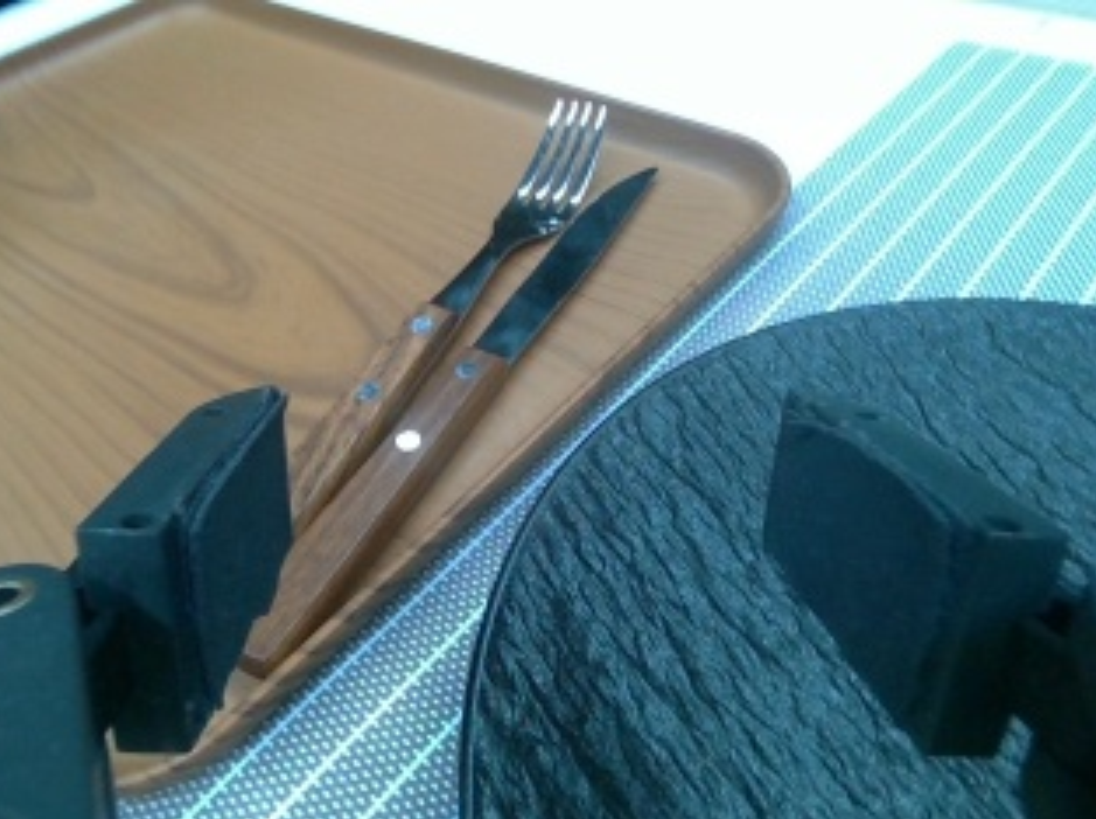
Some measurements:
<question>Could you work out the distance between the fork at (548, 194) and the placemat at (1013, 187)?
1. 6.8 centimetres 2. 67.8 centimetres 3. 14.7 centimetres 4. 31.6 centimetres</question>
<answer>3</answer>
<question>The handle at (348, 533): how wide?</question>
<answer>1.4 centimetres</answer>
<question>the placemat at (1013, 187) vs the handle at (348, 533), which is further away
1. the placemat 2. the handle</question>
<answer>1</answer>
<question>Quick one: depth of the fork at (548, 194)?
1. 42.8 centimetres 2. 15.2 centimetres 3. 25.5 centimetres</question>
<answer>3</answer>
